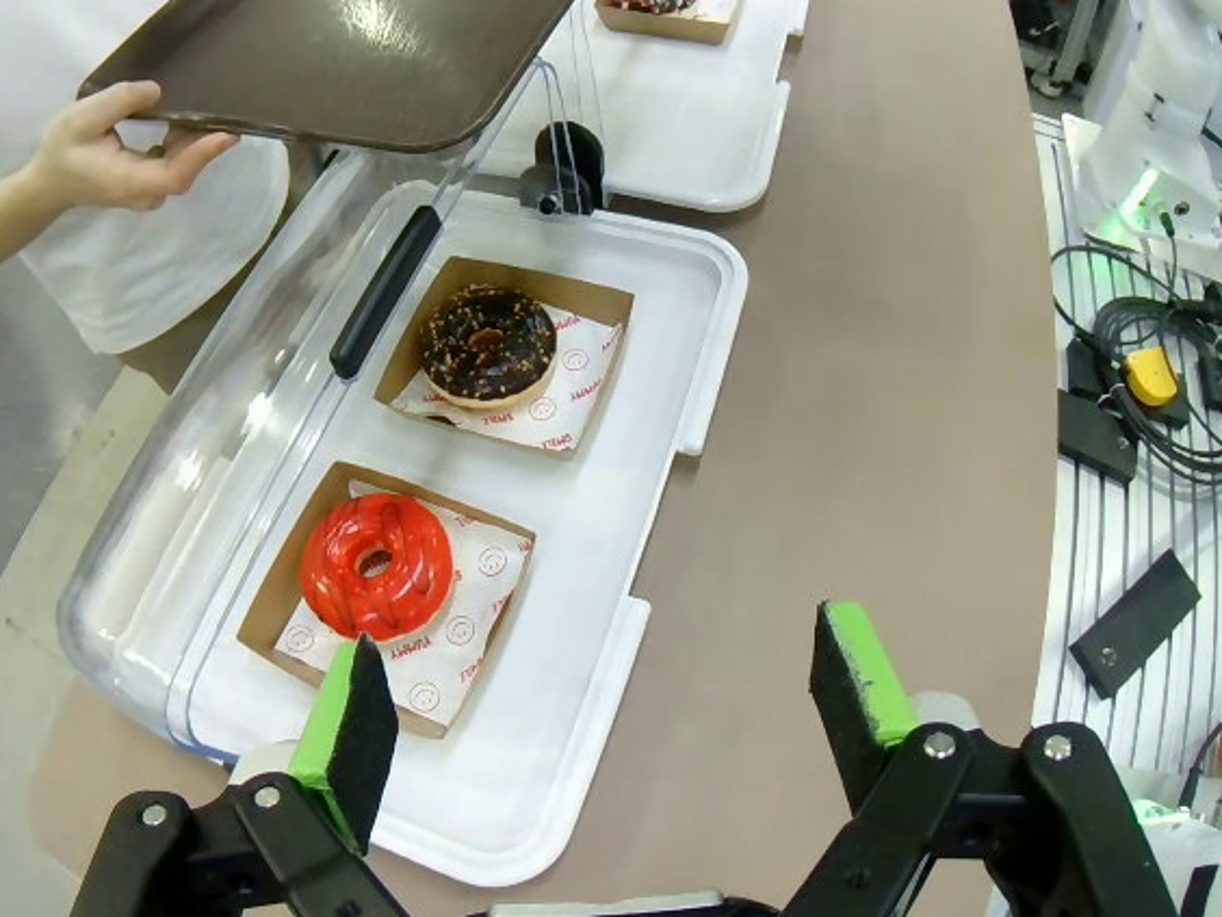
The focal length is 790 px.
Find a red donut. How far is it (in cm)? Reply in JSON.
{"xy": [388, 603], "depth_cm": 43.0}
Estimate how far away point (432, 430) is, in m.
0.519
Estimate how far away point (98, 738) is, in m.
0.437
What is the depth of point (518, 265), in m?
0.577
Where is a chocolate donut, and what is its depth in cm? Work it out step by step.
Pixel: (490, 339)
Edges: (419, 346), (555, 346)
Size in pixels = 555 − 419 = 136 px
Real size ≈ 9.2 cm
Distance = focal length × real size / size in pixels = 790 × 9.2 / 136 = 53.4 cm
